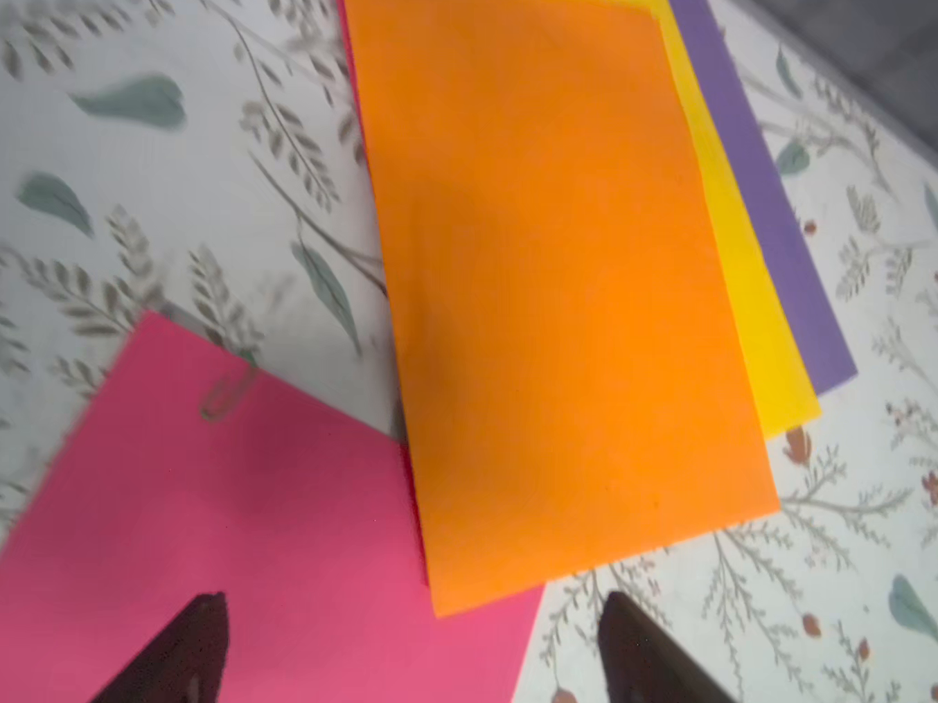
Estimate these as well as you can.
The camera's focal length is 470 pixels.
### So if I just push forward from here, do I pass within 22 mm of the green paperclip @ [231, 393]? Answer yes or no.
no

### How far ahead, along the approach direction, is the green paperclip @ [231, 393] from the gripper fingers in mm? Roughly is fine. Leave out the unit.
59

